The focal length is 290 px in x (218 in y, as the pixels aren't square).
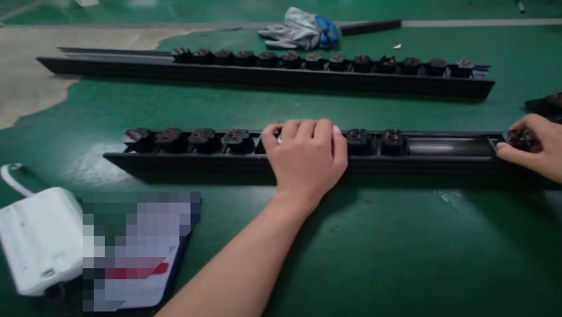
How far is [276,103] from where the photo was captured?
51.2 cm

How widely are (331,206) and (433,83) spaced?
0.34 metres

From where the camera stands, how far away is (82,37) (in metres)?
0.86

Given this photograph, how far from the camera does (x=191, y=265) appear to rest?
1.078 ft

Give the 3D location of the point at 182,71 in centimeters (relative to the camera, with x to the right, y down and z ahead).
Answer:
(-18.8, -23.1, 62.7)

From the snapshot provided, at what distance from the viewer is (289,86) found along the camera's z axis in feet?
1.73

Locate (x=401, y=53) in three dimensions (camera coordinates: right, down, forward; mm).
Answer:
(258, -300, 571)

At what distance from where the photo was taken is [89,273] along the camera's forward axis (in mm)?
315

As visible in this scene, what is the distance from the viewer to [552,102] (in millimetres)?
344

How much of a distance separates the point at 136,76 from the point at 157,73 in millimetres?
40

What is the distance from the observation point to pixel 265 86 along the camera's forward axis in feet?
1.77

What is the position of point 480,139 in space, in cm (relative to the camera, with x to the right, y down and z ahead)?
(26.2, -3.4, 33.2)

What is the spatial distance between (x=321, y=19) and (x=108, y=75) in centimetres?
48.0

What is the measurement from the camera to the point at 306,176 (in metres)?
0.31

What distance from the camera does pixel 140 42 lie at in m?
0.79
